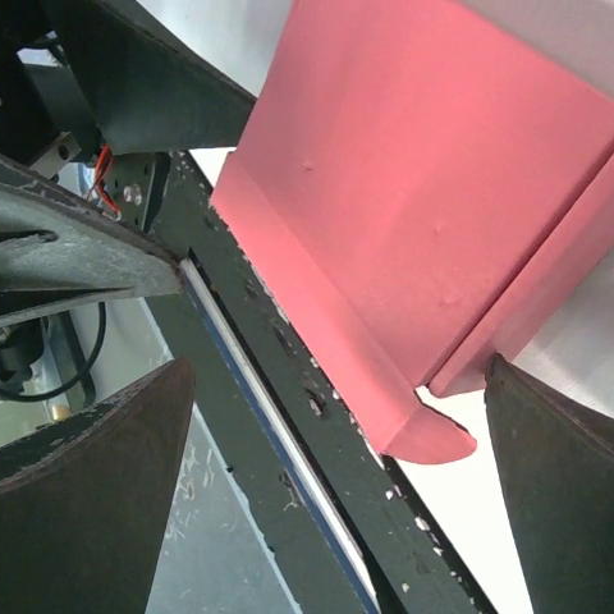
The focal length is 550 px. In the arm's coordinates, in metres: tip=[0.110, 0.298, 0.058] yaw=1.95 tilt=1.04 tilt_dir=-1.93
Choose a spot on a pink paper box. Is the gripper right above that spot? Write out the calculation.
Pink paper box: pixel (439, 179)
Spot straight below the gripper: (370, 360)
Error right in the picture ≈ 0.013 m
Error up in the picture ≈ 0.050 m
Picture right, in the arm's axes = (cos(yaw), sin(yaw)) = (cos(1.95), sin(1.95)) = (-0.370, 0.929)
Picture up, in the arm's axes = (-sin(yaw), cos(yaw)) = (-0.929, -0.370)
Move = error right · picture right + error up · picture up = 0.013 · (-0.370, 0.929) + 0.050 · (-0.929, -0.370) = (-0.051, -0.006) m
Goal = tip + move = (0.110, 0.298) + (-0.051, -0.006) = (0.059, 0.292) m
Length of the move = √((-0.051)² + (-0.006)²) = 0.051 m
Lined up (within 0.02 m)? 0.051 ≥ 0.02, so no
